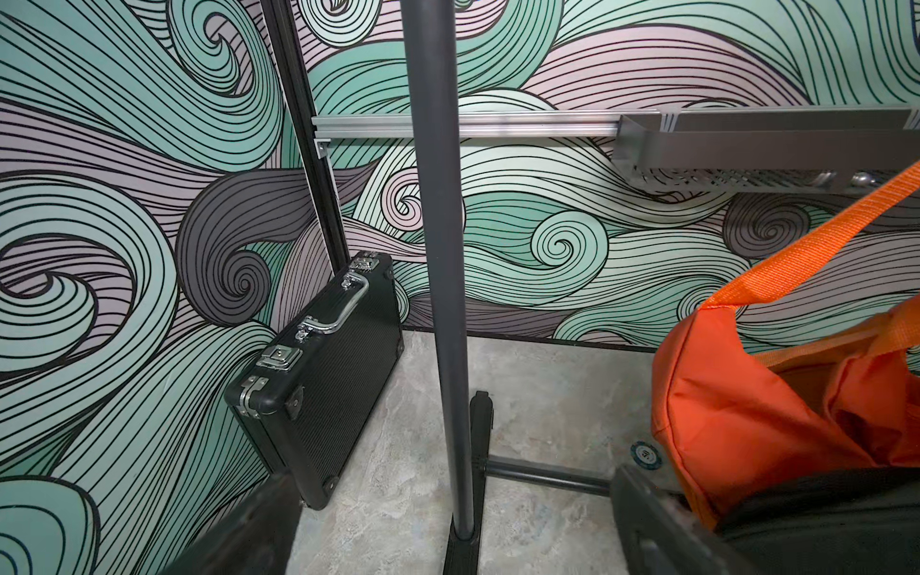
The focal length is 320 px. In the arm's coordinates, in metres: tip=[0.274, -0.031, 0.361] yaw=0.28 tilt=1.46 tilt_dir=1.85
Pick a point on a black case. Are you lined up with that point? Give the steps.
Black case: at (324, 358)
Where the gripper would land if lowered vertically: below the image
Gap right in the image ≈ -0.153 m
Gap up in the image ≈ 0.223 m
Image right, in the arm's axes = (cos(yaw), sin(yaw)) = (cos(0.28), sin(0.28)) = (0.961, 0.276)
Image up, in the arm's axes = (-sin(yaw), cos(yaw)) = (-0.276, 0.961)
Move = gap right × image right + gap up × image up = -0.153 × (0.961, 0.276) + 0.223 × (-0.276, 0.961) = (-0.209, 0.172) m
New position = tip + move = (0.274, -0.031) + (-0.209, 0.172) = (0.065, 0.141) m
Length of the move = √((-0.209)² + 0.172²) = 0.271 m
Lined up (within 0.02 m)? 0.271 ≥ 0.02, so no
